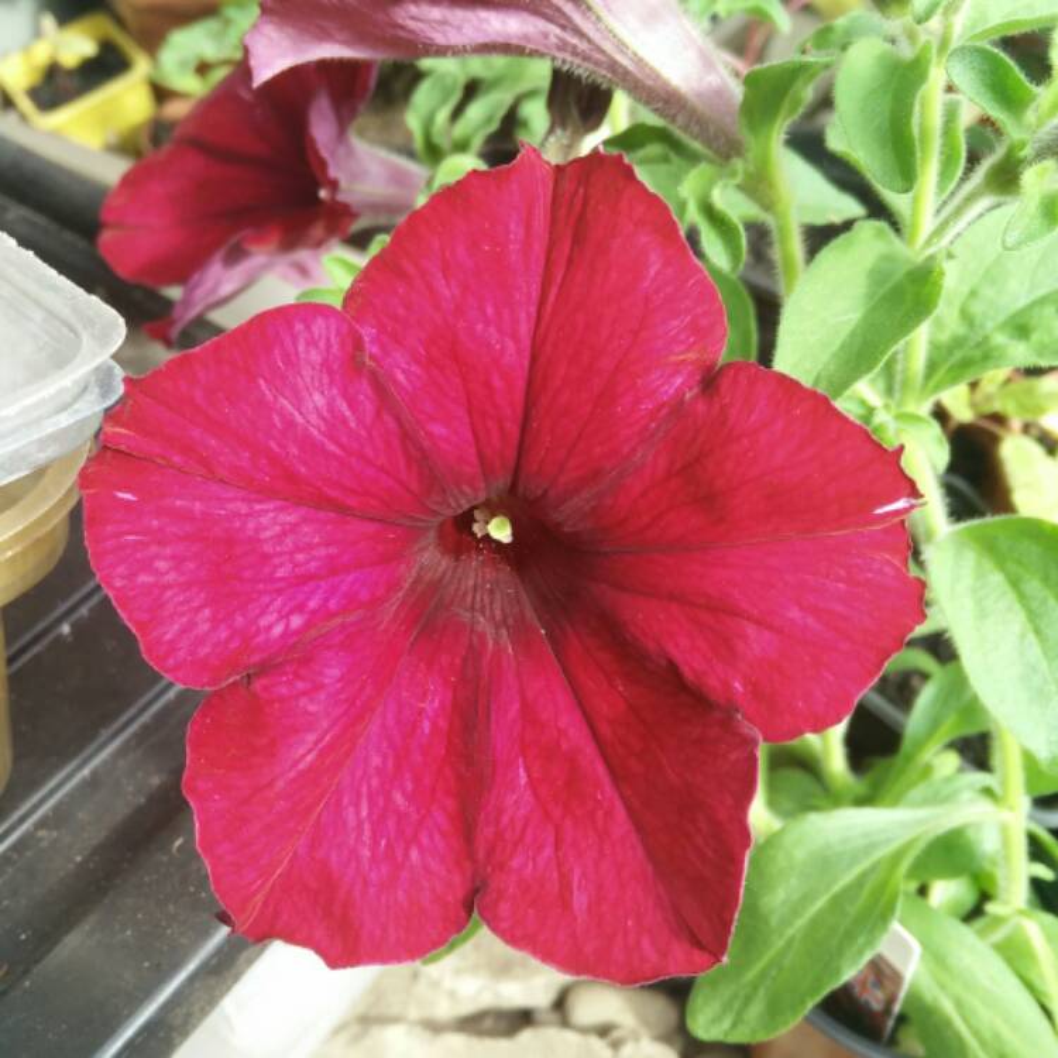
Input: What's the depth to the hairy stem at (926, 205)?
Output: 23.8 centimetres.
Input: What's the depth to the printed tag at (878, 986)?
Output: 28.2 centimetres.
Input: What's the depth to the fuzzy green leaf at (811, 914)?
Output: 26.1 centimetres.
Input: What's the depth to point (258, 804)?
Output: 20.7 centimetres.
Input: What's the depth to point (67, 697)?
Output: 26.5 centimetres.
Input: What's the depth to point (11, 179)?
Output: 33.4 centimetres.
